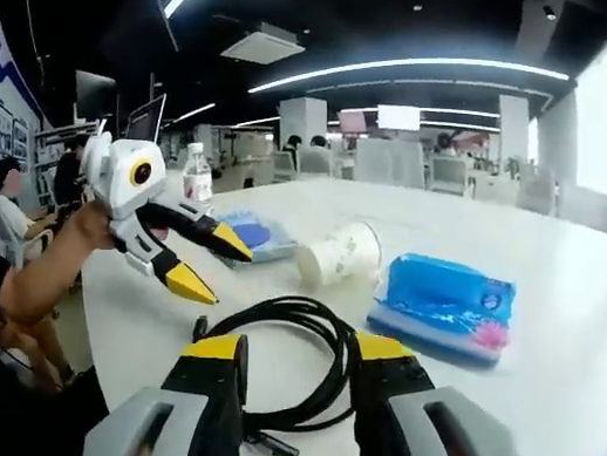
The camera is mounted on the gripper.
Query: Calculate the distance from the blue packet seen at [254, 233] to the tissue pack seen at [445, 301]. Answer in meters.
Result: 0.31 meters
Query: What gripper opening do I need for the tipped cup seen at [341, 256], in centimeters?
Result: Just about 5 centimeters.
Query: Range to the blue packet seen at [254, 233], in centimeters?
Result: Around 42 centimeters.
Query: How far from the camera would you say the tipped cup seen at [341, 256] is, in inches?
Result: Its depth is about 10 inches.
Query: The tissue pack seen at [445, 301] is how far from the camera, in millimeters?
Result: Somewhere near 187 millimeters.
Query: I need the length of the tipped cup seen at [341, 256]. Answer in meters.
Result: Estimated 0.10 meters.
